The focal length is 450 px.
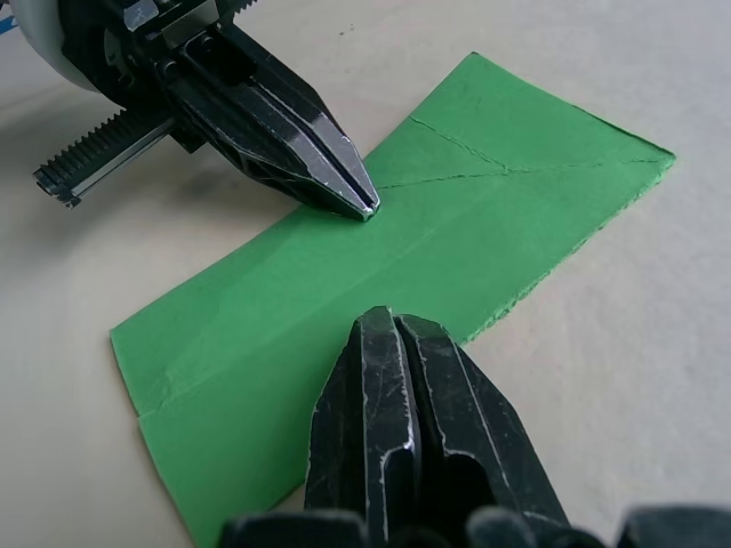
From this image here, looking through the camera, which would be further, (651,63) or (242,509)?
(651,63)

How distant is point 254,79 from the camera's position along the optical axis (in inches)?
5.24

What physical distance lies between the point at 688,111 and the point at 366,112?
0.098m

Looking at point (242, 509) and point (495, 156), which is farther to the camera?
point (495, 156)

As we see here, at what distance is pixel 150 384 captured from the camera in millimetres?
117

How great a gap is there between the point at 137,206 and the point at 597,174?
6.12 inches

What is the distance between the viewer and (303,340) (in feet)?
0.371

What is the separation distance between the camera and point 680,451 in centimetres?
8.1

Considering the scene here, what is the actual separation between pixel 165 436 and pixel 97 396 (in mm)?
33

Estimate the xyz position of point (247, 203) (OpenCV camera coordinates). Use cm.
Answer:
(-4.0, -2.3, 15.2)

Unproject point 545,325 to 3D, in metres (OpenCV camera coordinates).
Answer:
(0.041, 0.012, 0.101)

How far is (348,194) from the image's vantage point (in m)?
0.128

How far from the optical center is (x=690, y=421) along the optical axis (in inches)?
3.29

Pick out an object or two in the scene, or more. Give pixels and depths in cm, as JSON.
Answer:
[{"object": "paper", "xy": [456, 217], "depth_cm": 12.3}]

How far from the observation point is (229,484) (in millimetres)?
94

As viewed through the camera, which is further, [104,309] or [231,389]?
[104,309]

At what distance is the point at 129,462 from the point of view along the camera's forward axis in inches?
4.29
